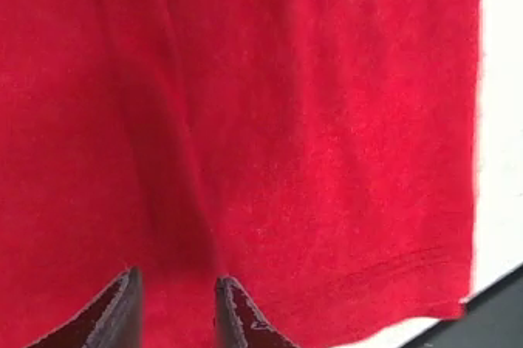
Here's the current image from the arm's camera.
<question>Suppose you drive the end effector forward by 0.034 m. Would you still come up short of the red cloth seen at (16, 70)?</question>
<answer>yep</answer>
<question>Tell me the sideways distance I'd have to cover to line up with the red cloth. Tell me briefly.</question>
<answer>About 0.044 m to the left.</answer>
